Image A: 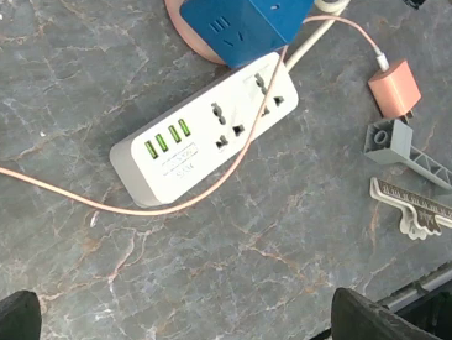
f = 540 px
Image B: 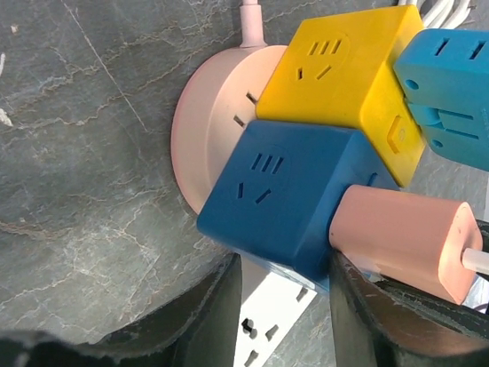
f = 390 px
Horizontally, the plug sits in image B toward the right.
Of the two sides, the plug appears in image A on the right.
